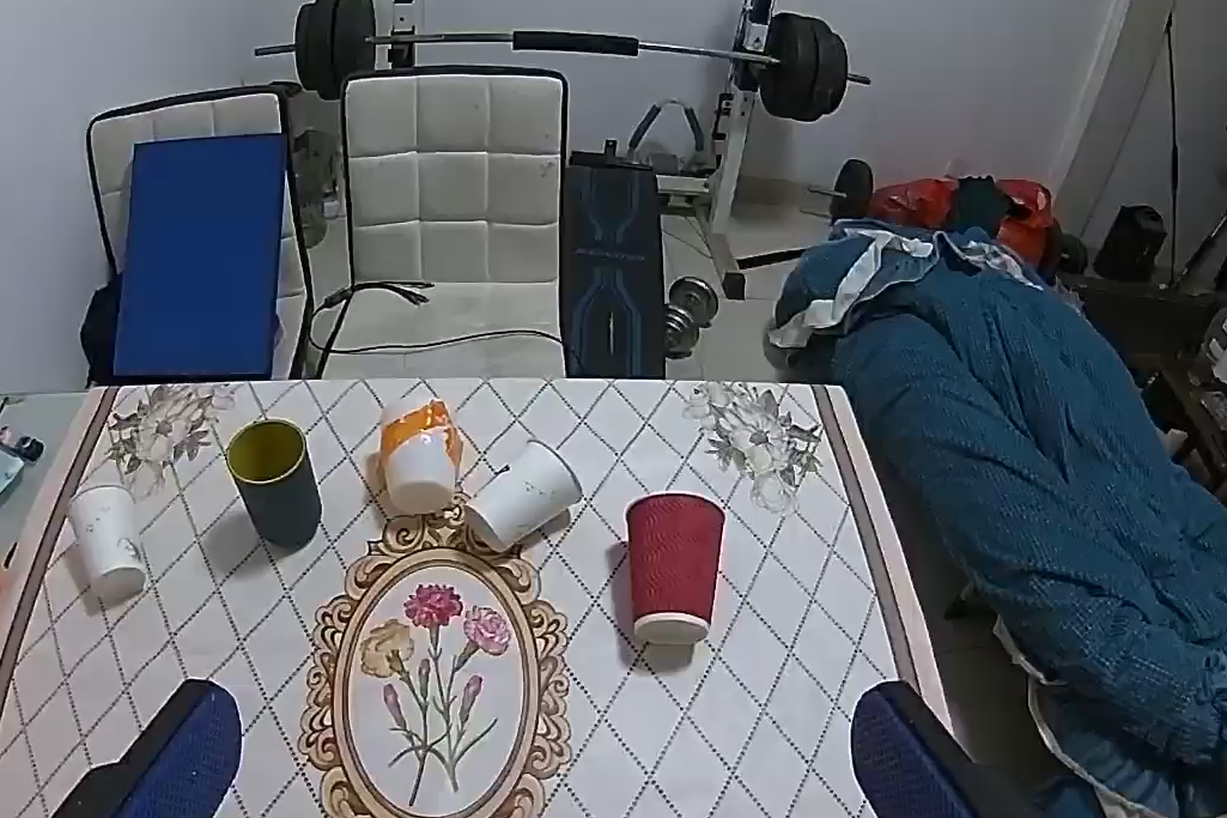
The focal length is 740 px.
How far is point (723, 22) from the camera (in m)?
1.951
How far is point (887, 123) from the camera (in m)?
2.218
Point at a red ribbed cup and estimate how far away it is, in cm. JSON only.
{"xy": [673, 528], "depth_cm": 59.4}
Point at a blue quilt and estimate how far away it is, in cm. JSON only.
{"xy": [1000, 404], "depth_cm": 138.4}
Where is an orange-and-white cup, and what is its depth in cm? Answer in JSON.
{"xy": [420, 447], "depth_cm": 64.5}
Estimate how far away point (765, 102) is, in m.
1.886
